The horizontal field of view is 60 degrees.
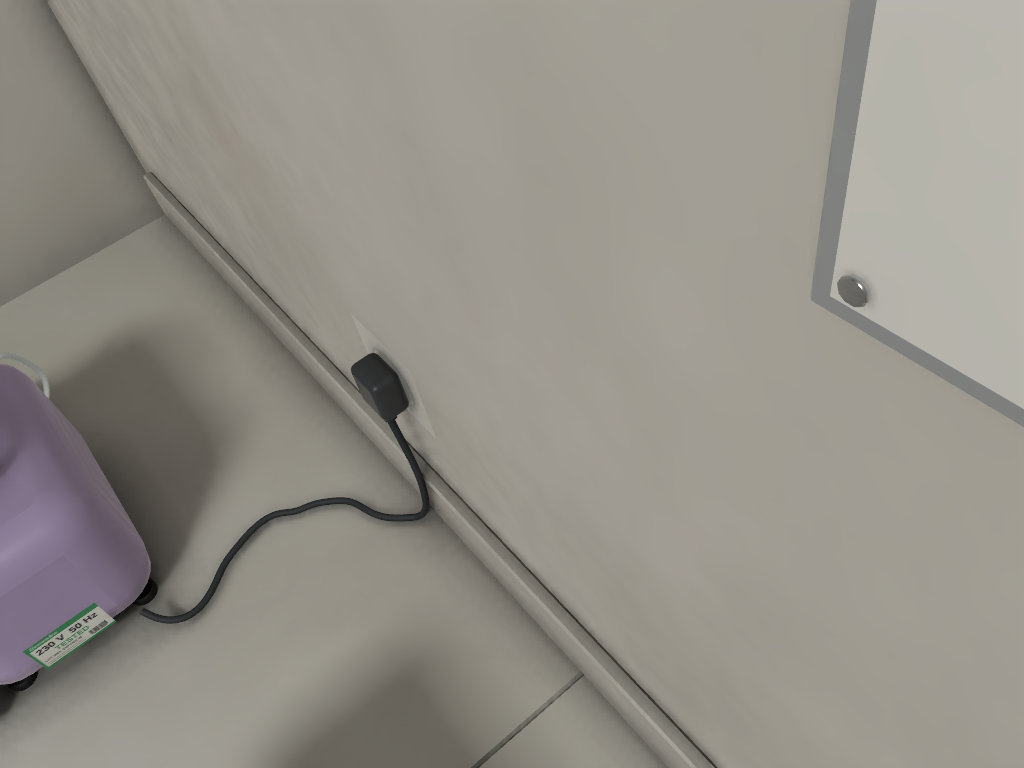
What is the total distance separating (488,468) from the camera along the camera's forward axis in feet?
1.878

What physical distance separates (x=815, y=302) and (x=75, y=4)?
2.759 ft

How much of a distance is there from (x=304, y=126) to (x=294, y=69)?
43 millimetres

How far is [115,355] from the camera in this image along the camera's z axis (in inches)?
37.88

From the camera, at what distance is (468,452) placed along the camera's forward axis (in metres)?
0.592

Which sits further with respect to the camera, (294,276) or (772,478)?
(294,276)

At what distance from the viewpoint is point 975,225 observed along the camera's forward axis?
15.7cm

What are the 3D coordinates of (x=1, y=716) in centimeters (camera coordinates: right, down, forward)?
(-40.9, 26.6, 70.9)

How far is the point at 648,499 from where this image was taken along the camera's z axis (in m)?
0.375

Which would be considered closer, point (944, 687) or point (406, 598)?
point (944, 687)

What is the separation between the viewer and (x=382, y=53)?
33.0cm

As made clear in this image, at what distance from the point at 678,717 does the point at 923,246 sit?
44.8 centimetres

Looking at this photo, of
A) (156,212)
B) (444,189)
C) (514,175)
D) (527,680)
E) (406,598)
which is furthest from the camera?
(156,212)

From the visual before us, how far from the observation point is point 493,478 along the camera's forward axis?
1.894 ft

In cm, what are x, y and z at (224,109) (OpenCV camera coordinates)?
(-19.0, -18.1, 58.4)

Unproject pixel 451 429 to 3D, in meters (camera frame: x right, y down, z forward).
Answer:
(-0.041, 0.030, 0.593)

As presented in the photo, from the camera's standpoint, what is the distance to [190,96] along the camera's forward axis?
646mm

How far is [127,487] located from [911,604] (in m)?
0.757

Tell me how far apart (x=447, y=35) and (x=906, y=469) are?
0.617ft

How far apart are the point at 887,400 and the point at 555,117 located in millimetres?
121

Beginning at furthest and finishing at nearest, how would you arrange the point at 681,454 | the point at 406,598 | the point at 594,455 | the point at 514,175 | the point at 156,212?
the point at 156,212 → the point at 406,598 → the point at 594,455 → the point at 681,454 → the point at 514,175

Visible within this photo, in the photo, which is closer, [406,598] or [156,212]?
[406,598]

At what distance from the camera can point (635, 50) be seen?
0.693 ft
